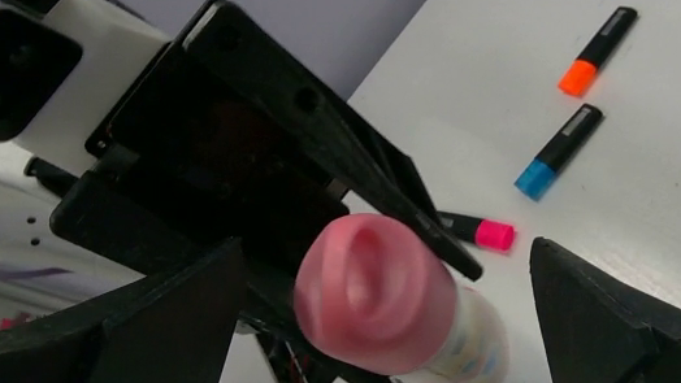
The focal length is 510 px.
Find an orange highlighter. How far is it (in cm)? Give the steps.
Pixel: (575, 83)
Opposite edges: (568, 93), (628, 8)
Apparent span = sqrt((628 - 568)^2 + (93 - 8)^2) = 104 px
True span ≈ 10.5 cm
Distance from the camera = focal length * true span / apparent span = 510 * 10.5 / 104 = 51.5 cm
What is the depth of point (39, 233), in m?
0.415
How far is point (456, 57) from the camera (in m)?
0.664
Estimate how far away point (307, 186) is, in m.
0.209
